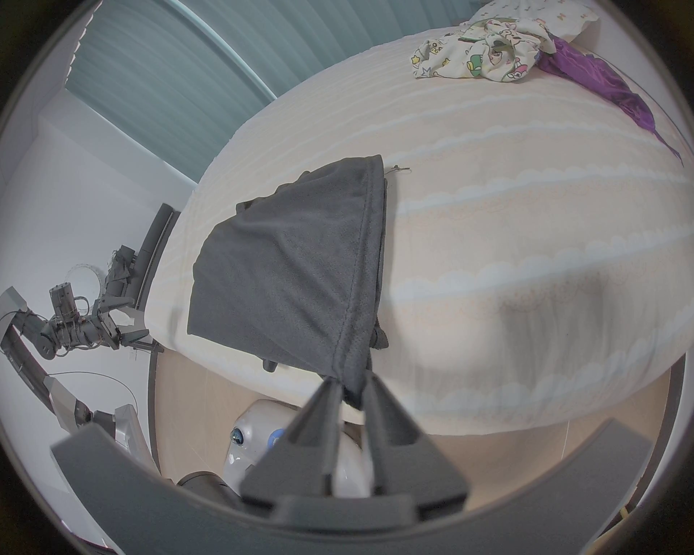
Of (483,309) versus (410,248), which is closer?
(483,309)

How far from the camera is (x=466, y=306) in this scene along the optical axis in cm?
10.5

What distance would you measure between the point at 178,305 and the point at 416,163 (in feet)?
1.704

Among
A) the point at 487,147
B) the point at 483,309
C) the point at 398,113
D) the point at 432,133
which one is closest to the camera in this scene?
the point at 483,309

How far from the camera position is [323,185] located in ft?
0.525

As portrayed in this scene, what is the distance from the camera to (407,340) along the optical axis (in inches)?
4.51

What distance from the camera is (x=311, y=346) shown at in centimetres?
11.8

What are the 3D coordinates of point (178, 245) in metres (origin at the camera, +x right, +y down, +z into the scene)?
(-0.614, -0.119, 0.535)

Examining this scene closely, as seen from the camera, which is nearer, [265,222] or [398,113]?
[265,222]

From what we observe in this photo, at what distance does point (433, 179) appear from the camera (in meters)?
0.149

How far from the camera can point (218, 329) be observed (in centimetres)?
18.0

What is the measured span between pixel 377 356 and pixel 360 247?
0.076 m

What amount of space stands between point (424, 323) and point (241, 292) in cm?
16.4

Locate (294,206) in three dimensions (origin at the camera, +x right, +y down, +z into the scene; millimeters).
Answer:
(-51, -70, 173)

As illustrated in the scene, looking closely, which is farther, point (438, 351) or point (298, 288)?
point (298, 288)

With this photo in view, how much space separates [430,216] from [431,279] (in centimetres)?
5.3

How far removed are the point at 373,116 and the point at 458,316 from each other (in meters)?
0.304

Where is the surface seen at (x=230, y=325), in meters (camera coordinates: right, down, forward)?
(-0.119, 0.048, 0.171)

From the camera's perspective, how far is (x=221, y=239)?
223mm

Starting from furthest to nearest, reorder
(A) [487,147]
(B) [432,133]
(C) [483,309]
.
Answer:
(B) [432,133], (A) [487,147], (C) [483,309]

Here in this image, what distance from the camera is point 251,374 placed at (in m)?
0.174

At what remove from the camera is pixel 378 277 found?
0.420ft

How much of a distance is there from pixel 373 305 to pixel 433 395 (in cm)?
6.9
